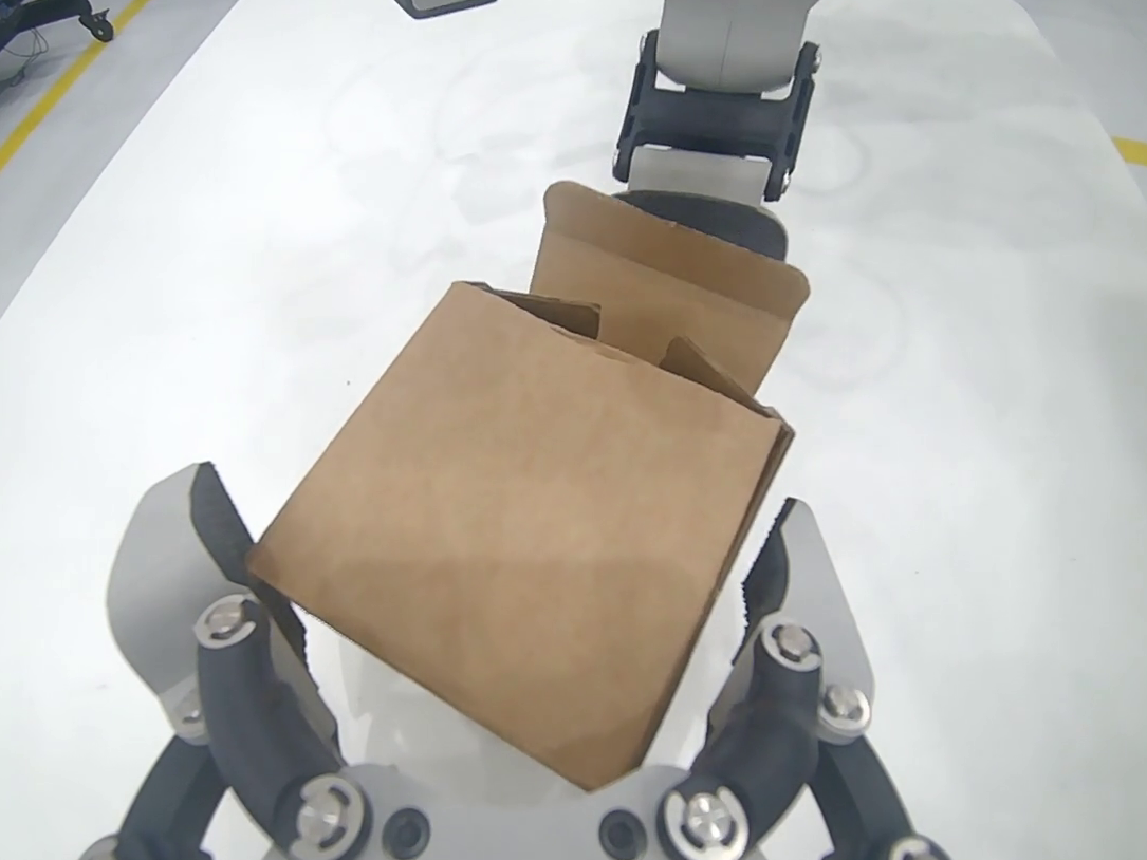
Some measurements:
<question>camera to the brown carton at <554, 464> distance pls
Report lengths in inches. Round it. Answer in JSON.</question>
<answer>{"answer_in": 4}</answer>
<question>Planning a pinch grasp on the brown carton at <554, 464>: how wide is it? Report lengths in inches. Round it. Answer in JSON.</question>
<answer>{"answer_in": 3}</answer>
